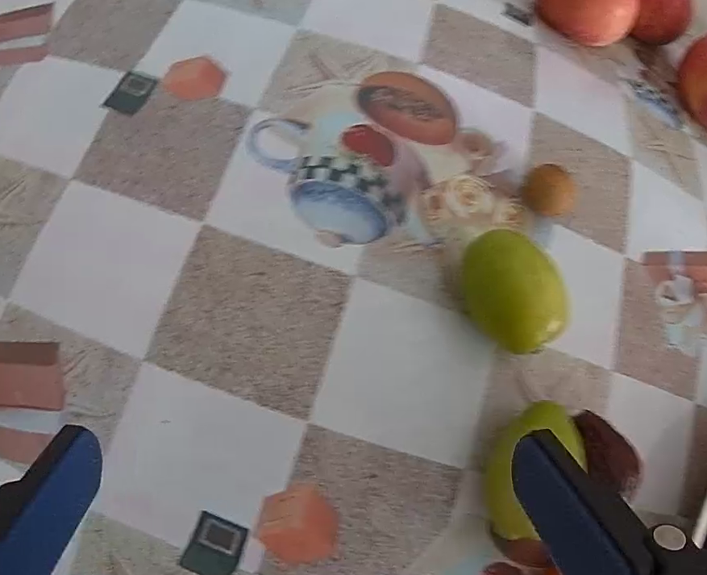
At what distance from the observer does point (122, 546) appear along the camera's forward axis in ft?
0.48

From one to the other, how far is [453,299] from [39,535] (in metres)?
0.17

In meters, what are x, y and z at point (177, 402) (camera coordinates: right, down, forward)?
(-0.063, 0.042, 0.168)

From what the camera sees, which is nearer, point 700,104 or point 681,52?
point 700,104

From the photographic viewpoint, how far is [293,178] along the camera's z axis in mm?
205

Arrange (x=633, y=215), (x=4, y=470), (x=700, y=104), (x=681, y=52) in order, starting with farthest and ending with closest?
(x=681, y=52)
(x=700, y=104)
(x=633, y=215)
(x=4, y=470)

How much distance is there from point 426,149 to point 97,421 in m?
0.18

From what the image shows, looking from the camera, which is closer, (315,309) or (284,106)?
(315,309)

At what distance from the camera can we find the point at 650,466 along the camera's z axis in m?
0.20

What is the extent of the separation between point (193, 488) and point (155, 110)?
0.16 m

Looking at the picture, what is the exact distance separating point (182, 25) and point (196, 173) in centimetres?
9.2

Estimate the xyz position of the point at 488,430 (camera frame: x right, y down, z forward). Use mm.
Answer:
(55, 57, 189)

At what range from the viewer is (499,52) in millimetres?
250

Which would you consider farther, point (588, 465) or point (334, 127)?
point (334, 127)

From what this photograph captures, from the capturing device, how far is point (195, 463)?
6.40 inches

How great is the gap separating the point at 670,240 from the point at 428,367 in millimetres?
163

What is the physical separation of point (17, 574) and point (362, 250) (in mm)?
167

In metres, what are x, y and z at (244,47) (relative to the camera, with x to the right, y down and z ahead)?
(-0.052, -0.119, 0.221)

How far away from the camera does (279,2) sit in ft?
0.77

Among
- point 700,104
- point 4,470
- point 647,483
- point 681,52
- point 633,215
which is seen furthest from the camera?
point 681,52

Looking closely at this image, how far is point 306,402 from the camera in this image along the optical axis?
178mm

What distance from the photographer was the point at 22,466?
0.481 feet

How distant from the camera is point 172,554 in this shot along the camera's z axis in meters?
0.15
